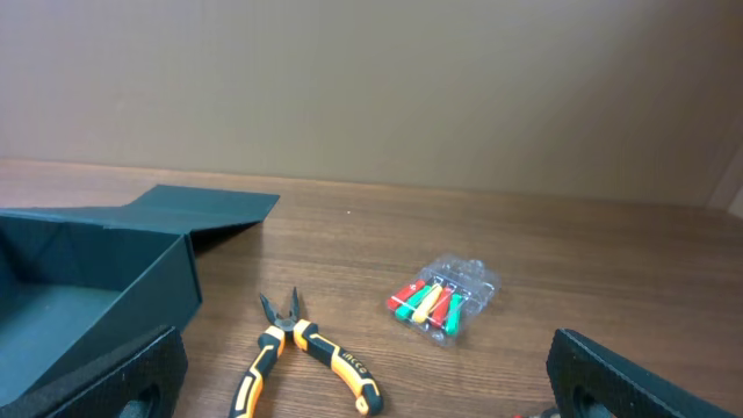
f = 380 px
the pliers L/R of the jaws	Left.
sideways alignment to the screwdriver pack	64 mm right.
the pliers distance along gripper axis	176 mm.
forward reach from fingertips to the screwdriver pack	214 mm.
